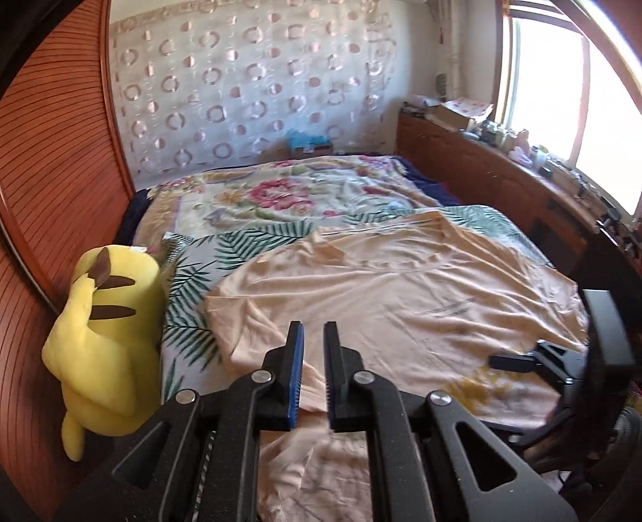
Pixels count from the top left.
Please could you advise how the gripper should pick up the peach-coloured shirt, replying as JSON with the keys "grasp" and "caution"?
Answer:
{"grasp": "pinch a fold of the fabric near a shoulder seam", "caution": "lift slowly so the bedding underneath is not pulled along"}
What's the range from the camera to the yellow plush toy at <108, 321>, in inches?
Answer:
12.1 inches
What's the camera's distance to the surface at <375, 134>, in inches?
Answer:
74.0 inches
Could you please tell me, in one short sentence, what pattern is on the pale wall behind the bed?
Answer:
The wall has a pattern of circles and dots arranged in vertical strings.
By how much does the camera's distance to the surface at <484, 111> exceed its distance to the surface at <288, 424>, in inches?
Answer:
46.3 inches
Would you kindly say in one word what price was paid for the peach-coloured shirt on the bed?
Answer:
Unknown
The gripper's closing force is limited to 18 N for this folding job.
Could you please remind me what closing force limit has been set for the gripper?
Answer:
The limit is 18 N.
